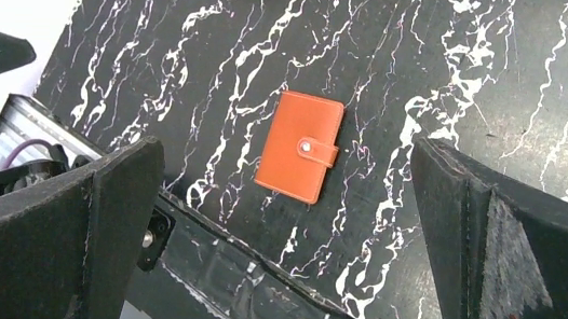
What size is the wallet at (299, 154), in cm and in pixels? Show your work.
True size ≈ 10.2 cm
Endpoints: (287, 195), (316, 97)
Size in the image = sqrt((316 - 287)^2 + (195 - 97)^2) = 102 px
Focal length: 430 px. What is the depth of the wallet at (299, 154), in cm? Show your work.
Depth = focal length * true size / size in the image = 430 * 10.2 / 102 = 43.0 cm
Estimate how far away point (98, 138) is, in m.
0.584
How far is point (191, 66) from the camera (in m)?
0.543
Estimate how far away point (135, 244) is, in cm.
12.1
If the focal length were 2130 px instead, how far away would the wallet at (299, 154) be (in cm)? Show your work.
Depth = focal length * true size / size in the image = 2130 * 10.2 / 102 = 213.0 cm
